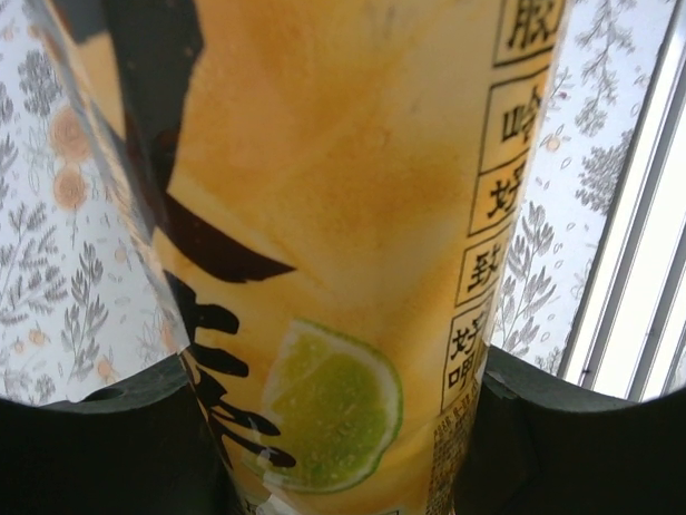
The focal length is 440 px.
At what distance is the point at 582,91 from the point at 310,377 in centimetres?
28.4

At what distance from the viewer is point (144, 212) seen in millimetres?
56

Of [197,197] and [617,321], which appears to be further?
[617,321]

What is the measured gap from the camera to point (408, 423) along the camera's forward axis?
7.3 cm

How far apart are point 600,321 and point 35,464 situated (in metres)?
0.306

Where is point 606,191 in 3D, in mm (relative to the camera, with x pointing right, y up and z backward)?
(166, 42, -272)

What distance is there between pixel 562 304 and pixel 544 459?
0.801 ft

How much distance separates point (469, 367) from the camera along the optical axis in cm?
7.5

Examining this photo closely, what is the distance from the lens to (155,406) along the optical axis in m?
0.069

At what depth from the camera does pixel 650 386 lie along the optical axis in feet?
0.904

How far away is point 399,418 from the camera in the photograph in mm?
72

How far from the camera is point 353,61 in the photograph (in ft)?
0.143

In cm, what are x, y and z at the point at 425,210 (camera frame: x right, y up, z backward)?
(1.0, 0.6, -5.3)

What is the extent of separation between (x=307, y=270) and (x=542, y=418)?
4.2 centimetres

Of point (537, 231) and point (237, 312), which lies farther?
point (537, 231)

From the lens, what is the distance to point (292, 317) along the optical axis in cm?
6.0

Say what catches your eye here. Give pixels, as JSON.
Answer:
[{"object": "amber clear plastic bottle", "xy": [349, 213]}]

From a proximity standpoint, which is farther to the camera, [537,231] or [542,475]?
[537,231]
